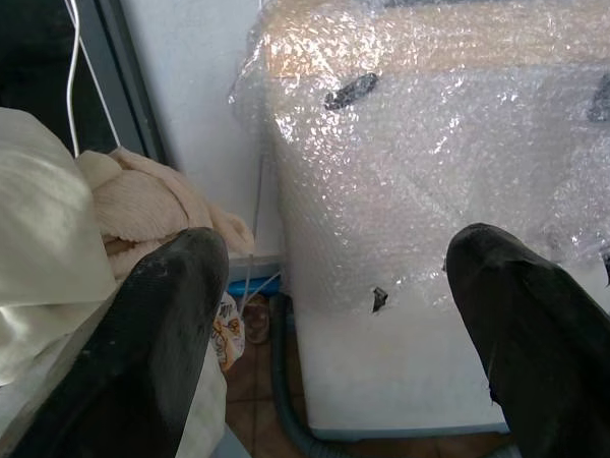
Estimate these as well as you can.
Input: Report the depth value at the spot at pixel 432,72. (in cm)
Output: 35.6
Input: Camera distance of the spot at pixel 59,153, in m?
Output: 0.260
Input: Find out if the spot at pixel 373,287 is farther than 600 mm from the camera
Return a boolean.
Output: False
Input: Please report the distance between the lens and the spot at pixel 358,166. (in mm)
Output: 399
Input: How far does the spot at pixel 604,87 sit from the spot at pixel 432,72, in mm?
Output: 155
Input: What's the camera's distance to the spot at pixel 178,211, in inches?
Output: 14.2
